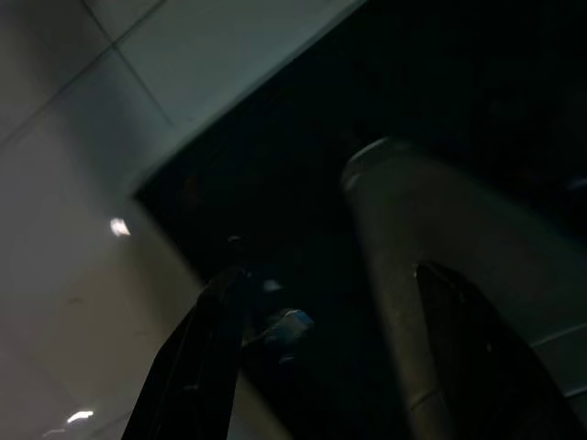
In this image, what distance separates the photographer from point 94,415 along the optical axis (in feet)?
2.75

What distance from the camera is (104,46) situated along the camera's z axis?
67.7cm

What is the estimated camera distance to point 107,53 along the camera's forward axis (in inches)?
26.83

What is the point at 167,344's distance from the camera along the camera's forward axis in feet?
0.27

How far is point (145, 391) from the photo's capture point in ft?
0.23
